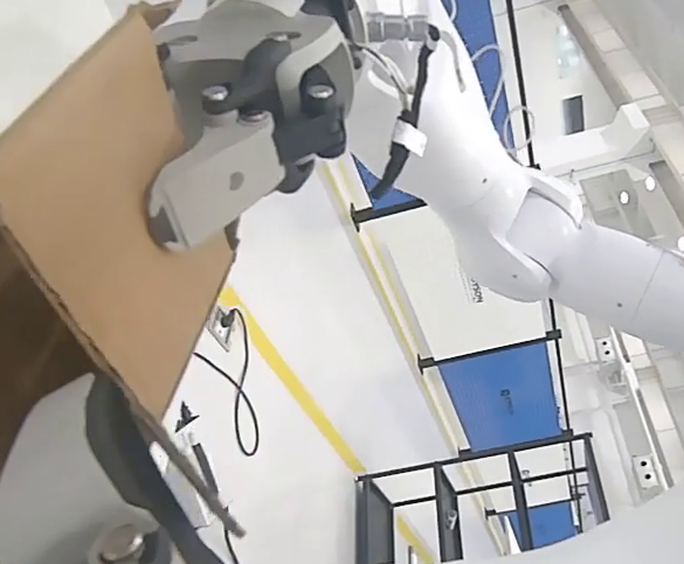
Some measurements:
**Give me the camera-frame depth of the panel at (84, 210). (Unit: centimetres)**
About 14 centimetres.

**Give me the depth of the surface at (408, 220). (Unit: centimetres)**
About 389 centimetres.

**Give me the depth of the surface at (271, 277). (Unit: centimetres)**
About 229 centimetres.

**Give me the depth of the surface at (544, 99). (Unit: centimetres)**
About 600 centimetres.

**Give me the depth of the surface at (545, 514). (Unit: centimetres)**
About 336 centimetres.

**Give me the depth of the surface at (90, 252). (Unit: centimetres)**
About 14 centimetres.

